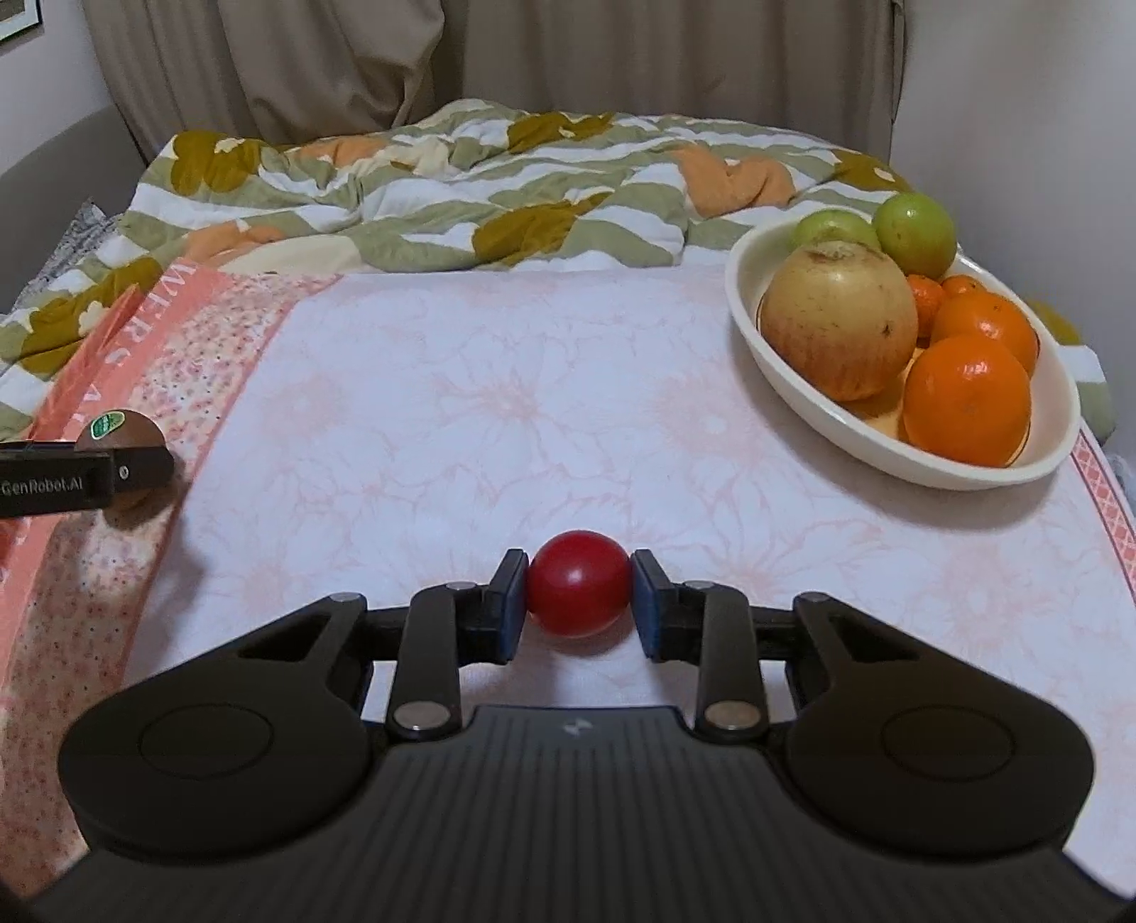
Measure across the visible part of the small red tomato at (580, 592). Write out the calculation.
Actual span ≈ 2.9 cm
Edge pixels: (580, 530), (580, 637)
Span in pixels = 637 − 530 = 107 px
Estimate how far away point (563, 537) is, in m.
0.143
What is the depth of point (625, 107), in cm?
118.3
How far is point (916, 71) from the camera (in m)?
0.806
